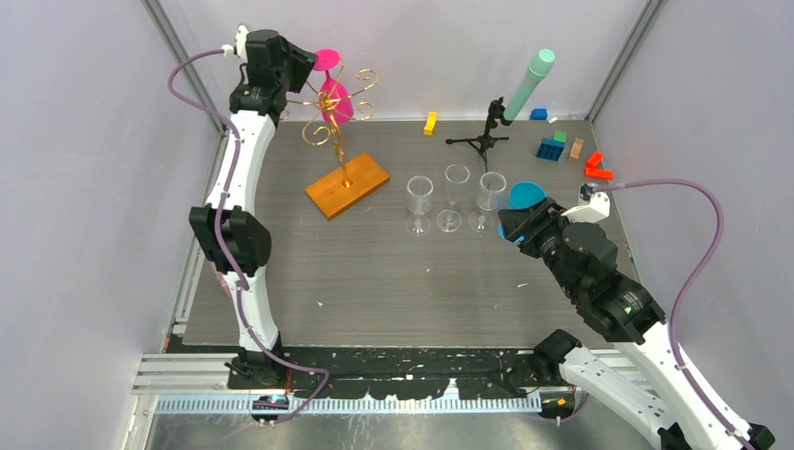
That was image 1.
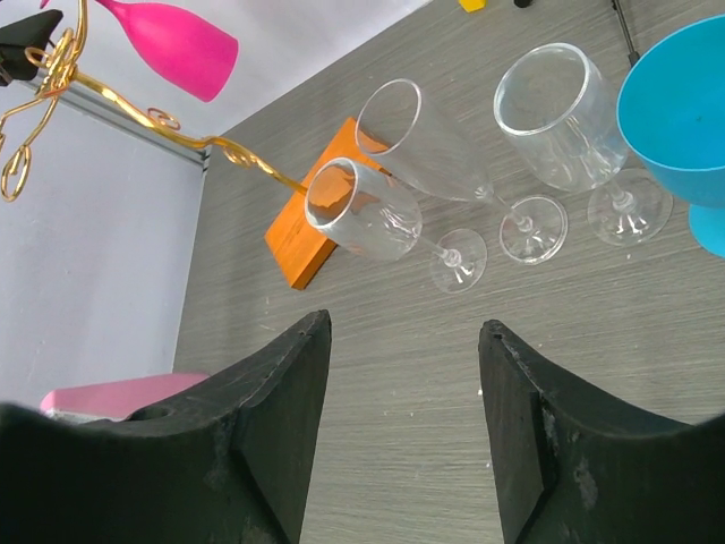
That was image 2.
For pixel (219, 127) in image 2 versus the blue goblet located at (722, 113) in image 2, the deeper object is pixel (219, 127) in image 2.
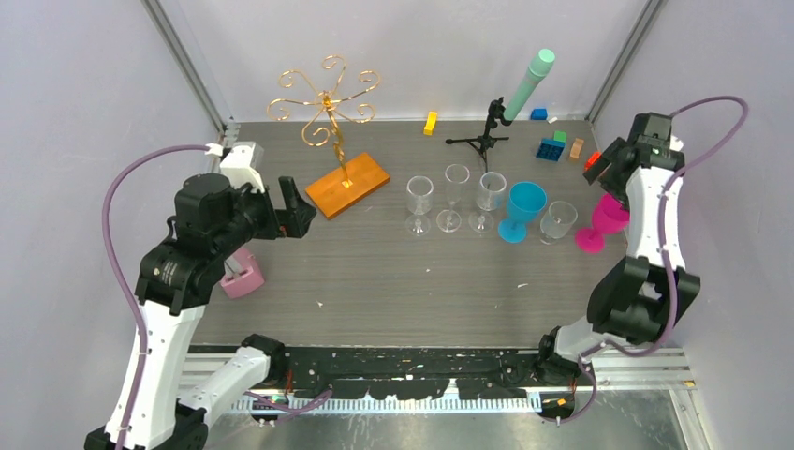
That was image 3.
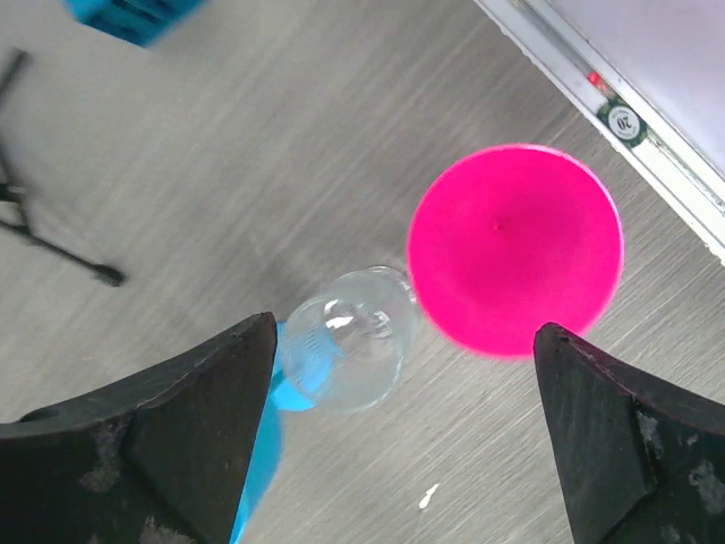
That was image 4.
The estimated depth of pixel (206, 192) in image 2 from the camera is ninety-five centimetres.
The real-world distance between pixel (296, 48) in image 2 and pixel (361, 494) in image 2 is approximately sixty-five centimetres.
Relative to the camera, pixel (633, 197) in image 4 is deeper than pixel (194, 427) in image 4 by twenty-two centimetres.
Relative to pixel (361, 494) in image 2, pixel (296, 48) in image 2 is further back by twenty-eight centimetres.
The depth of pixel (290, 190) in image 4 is thirty-eight centimetres.
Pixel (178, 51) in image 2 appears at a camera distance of fifty-three centimetres.
